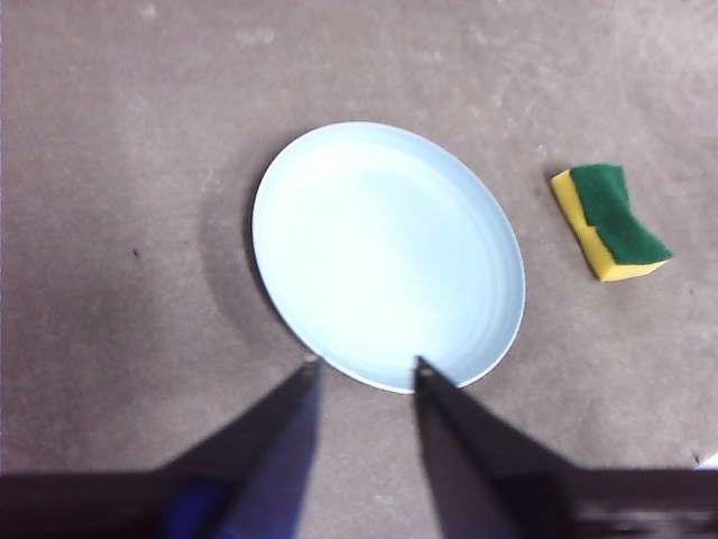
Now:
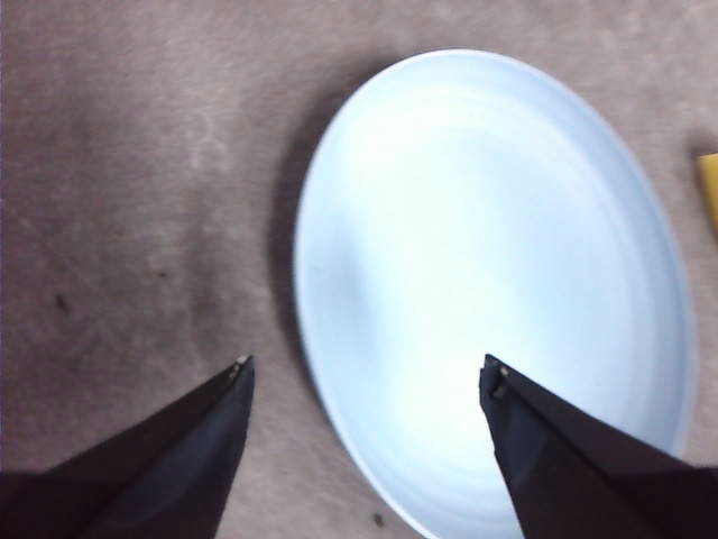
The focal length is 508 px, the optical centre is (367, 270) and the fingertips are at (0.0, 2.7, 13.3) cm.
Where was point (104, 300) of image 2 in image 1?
[157, 253]
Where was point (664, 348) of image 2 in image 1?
[510, 293]
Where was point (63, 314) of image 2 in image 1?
[136, 258]
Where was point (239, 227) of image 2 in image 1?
[227, 220]
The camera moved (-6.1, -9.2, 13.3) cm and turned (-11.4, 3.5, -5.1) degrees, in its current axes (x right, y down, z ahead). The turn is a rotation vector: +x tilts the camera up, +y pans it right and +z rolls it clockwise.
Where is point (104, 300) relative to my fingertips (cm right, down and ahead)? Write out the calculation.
In image 1: (157, 253)
Lens distortion: small
With the camera's turn undone = (157, 253) rotated by (11.4, -3.5, 5.1) degrees = (119, 126)
Disparity in y = 126 - 300 = -174 px
Pixels from centre = 126 - 270 = -144 px
Depth = (focal length * move down - pixels from centre * move ahead) / disparity = (508 * (-9.2) - (-144) * 13.3) / (-174) = (-4673.6 - (-1915.2)) / (-174) = -2758.4 / (-174) = 15.9 cm
Right of the camera = (x - centre x) * depth / focal length = (104 - 367) * 15.9 / 508 = -8.2 cm
Down from the camera = (y - centre y) * depth / focal length = (300 - 270) * 15.9 / 508 = 0.9 cm
From the fingertips = (right, down, depth) - fingertips = (-8.2, 0.9, 15.9) - (0.0, 2.7, 13.3) = (-8.2, -1.8, 2.6) cm
Between the fingers? no
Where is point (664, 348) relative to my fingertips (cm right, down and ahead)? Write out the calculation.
In image 1: (510, 293)
Lens distortion: small
With the camera's turn undone = (510, 293) rotated by (11.4, -3.5, 5.1) degrees = (480, 203)
Disparity in x = 480 - 664 = -184 px
Pixels from centre = 480 - 367 = 113 px
Depth = (focal length * move right - pixels from centre * move ahead) / disparity = (508 * (-6.1) - 113 * 13.3) / (-184) = (-3098.8 - 1502.9) / (-184) = -4601.7 / (-184) = 25.0 cm
Right of the camera = (x - centre x) * depth / focal length = (664 - 367) * 25.0 / 508 = 14.6 cm
Down from the camera = (y - centre y) * depth / focal length = (348 - 270) * 25.0 / 508 = 3.8 cm
From the fingertips = (right, down, depth) - fingertips = (14.6, 3.8, 25.0) - (0.0, 2.7, 13.3) = (14.6, 1.1, 11.7) cm
Between the fingers? no
